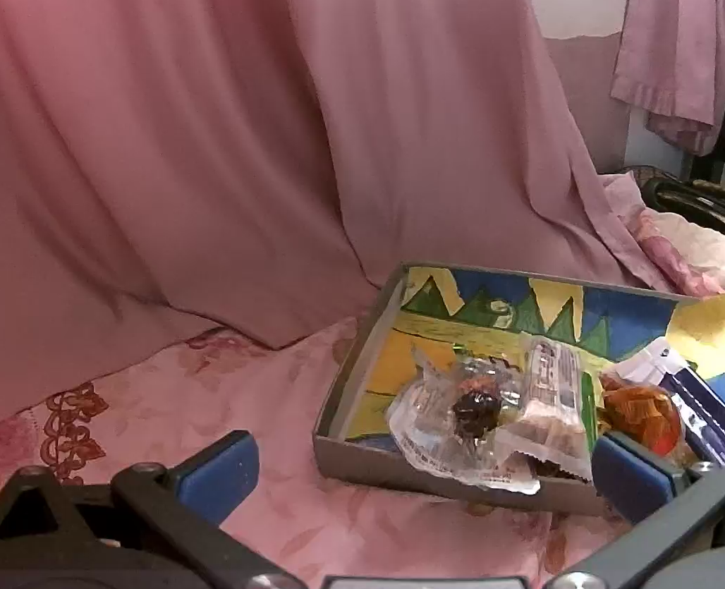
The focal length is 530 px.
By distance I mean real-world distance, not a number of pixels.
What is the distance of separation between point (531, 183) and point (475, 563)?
0.44 meters

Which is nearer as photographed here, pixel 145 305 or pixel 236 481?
pixel 236 481

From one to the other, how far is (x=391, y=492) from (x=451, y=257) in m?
0.34

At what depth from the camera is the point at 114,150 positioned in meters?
0.39

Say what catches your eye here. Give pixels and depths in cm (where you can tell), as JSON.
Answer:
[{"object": "pink floral bedspread", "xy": [154, 405], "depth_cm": 35.4}, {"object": "clear wrapper", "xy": [552, 396]}, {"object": "long pink curtain", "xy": [177, 67], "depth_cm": 41.1}, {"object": "orange crinkly packet", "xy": [641, 417], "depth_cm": 30.4}, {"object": "dark sweet", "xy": [465, 420], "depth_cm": 29.1}, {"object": "shallow grey cardboard box", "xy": [344, 385], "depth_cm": 36.2}]

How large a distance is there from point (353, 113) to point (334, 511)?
1.192 ft

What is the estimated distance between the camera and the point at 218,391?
0.37m

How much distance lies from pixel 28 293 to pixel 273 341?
0.24 m

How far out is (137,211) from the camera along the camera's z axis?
1.386 feet

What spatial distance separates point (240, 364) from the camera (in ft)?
1.34

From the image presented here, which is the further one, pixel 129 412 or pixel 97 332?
pixel 97 332

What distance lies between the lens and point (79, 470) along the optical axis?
0.953ft

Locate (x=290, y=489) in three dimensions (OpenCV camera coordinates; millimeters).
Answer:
(-46, 119, 305)

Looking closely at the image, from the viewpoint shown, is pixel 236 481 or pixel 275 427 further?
pixel 275 427

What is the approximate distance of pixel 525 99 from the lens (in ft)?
1.66

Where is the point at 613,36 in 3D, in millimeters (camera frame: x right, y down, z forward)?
(375, -406, 672)

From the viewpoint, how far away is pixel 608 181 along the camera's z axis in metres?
0.61

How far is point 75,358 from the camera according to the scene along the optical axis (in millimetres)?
383
